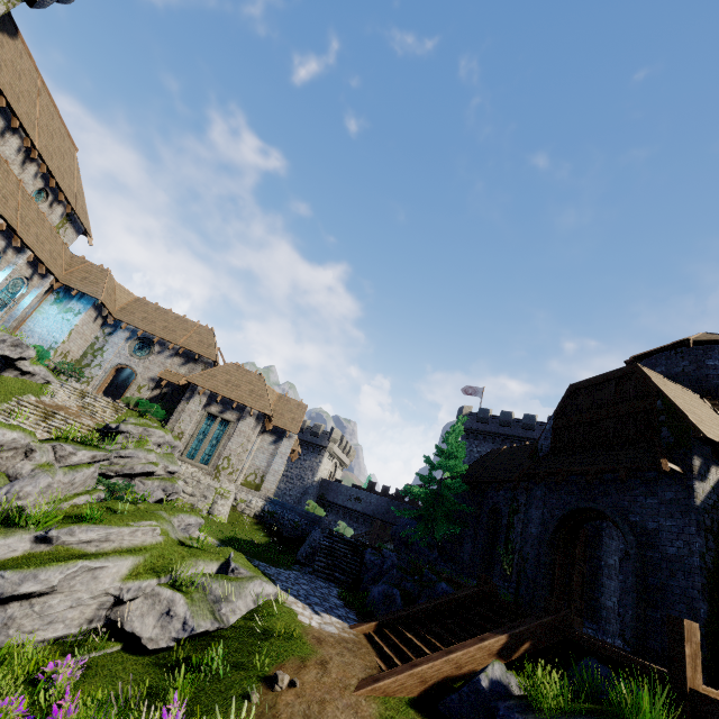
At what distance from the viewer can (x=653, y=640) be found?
9.23 meters

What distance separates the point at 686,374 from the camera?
48.7ft

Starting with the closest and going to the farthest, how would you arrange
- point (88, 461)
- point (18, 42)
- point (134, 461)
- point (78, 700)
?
point (78, 700)
point (88, 461)
point (134, 461)
point (18, 42)

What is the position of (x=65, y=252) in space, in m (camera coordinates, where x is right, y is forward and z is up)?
(-22.79, 27.89, 8.32)

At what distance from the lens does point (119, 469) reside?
17.7 m

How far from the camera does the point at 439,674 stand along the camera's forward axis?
7.89 meters

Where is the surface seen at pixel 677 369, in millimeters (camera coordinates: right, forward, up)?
(13483, 15219, -404)

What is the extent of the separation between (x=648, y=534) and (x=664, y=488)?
1408 mm

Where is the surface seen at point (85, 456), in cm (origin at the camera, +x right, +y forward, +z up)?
(-924, 1215, -328)

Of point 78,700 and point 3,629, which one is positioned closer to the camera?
point 78,700

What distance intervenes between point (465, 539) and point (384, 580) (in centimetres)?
1031

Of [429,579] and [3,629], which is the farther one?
[429,579]

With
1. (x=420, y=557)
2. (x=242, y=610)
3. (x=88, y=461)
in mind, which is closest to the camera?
(x=242, y=610)

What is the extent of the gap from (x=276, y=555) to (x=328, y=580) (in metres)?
3.54

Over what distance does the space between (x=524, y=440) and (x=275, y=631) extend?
1489 inches

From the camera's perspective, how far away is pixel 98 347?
94.3 ft

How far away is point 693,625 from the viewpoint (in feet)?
22.0

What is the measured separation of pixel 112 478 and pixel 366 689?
15.9m

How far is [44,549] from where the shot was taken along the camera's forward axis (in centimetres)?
823

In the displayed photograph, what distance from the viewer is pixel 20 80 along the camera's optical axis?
22391mm

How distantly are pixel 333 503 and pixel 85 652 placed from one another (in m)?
42.5

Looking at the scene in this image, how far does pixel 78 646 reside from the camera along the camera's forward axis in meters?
7.88

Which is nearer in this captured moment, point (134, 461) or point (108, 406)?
point (134, 461)
